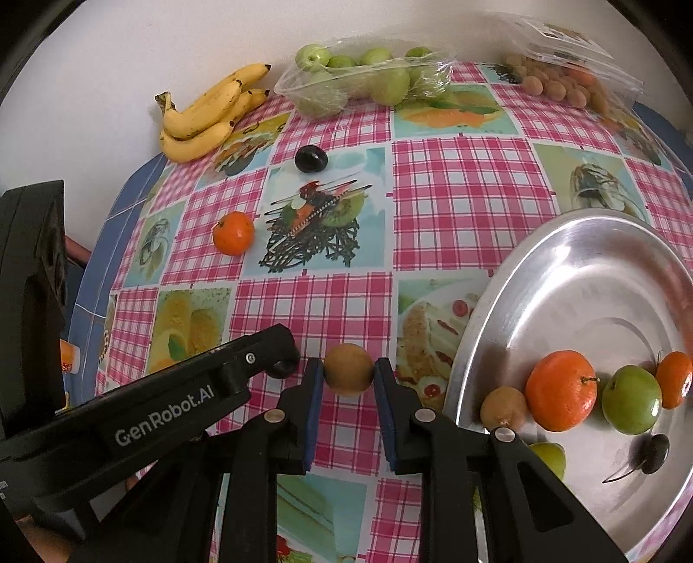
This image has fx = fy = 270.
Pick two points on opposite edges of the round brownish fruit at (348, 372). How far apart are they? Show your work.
Physical size ≈ 2.6 cm
Edges: (348, 343), (348, 395)
Size in the image = 395 - 343 = 52 px
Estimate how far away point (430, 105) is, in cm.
20.9
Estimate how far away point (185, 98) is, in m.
0.302
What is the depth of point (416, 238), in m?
0.168
